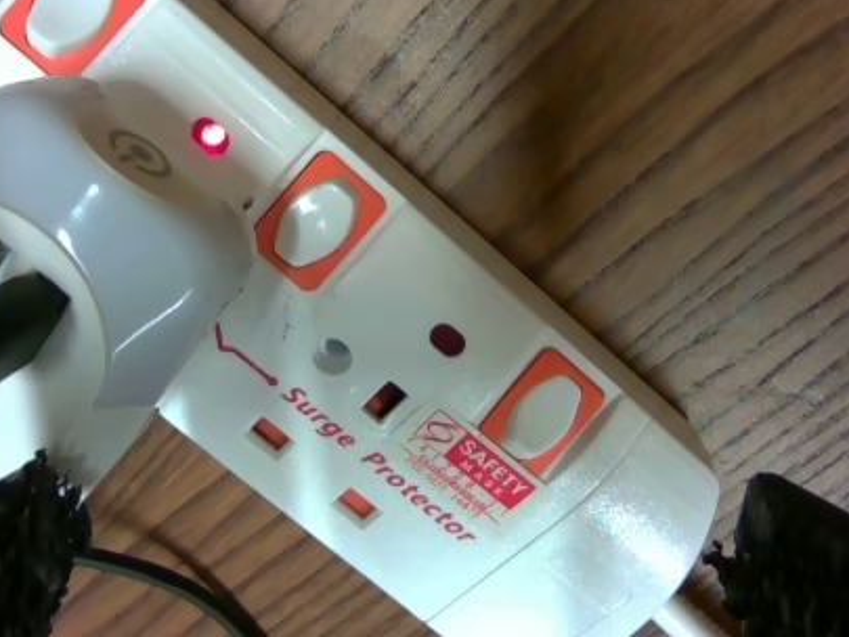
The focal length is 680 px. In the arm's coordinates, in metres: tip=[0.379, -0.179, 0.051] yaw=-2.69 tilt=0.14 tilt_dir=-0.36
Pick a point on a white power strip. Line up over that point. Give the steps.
White power strip: pixel (397, 388)
Where the gripper would land: (427, 394)
Offset right in the image ≈ -0.005 m
Offset up in the image ≈ 0.001 m
Image right, in the arm's axes = (cos(yaw), sin(yaw)) = (cos(-2.69), sin(-2.69)) = (-0.900, -0.436)
Image up, in the arm's axes = (-sin(yaw), cos(yaw)) = (0.436, -0.900)
Move = offset right · image right + offset up · image up = -0.005 · (-0.900, -0.436) + 0.001 · (0.436, -0.900) = (0.005, 0.001) m
New position = tip + move = (0.379, -0.179) + (0.005, 0.001) = (0.384, -0.178) m
Distance to move = √(0.005² + 0.001²) = 0.005 m
Already lined up (within 0.02 m)? 0.005 < 0.02, so yes
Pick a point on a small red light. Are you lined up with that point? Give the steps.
Small red light: pixel (210, 133)
Where the gripper would land: (427, 394)
Offset right in the image ≈ -0.037 m
Offset up in the image ≈ 0.047 m
Image right, in the arm's axes = (cos(yaw), sin(yaw)) = (cos(-2.69), sin(-2.69)) = (-0.900, -0.436)
Image up, in the arm's axes = (-sin(yaw), cos(yaw)) = (0.436, -0.900)
Move = offset right · image right + offset up · image up = -0.037 · (-0.900, -0.436) + 0.047 · (0.436, -0.900) = (0.054, -0.026) m
New position = tip + move = (0.379, -0.179) + (0.054, -0.026) = (0.433, -0.205) m
Distance to move = √(0.054² + (-0.026)²) = 0.060 m
Lined up (within 0.02 m)? 0.060 ≥ 0.02, so no
